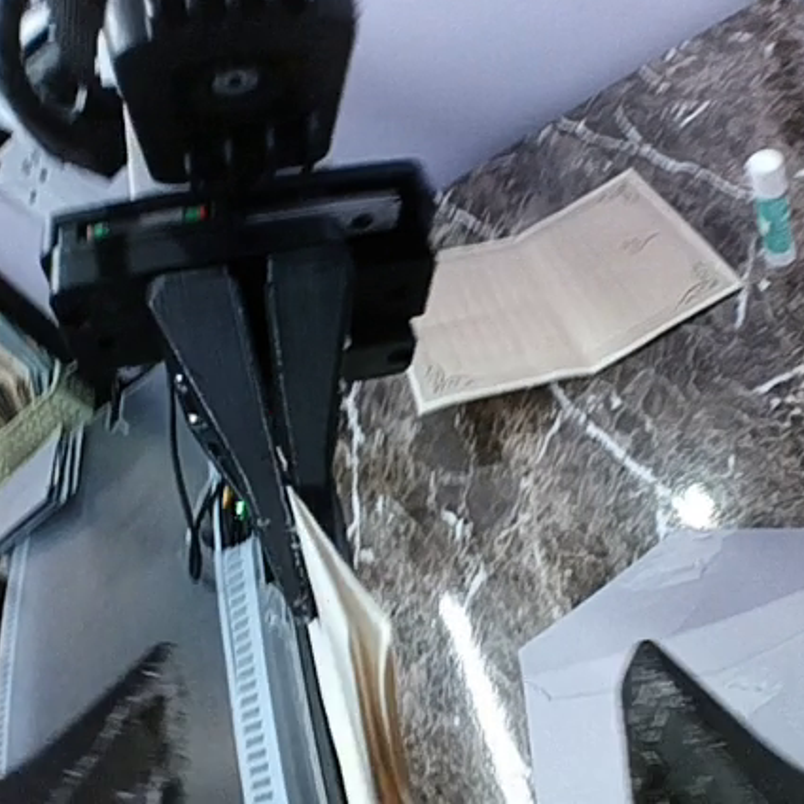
Quick one: gripper-relative move to the small glue stick at pixel x=767, y=165, all three components?
0.231 m right; 0.040 m up; 0.313 m forward.
How far is the envelope at pixel x=791, y=623 beyond where the jaws currently end, along the gripper axis?
0.127 m.
How far should you strafe to line up with the envelope at pixel x=791, y=623?
0.202 m right.
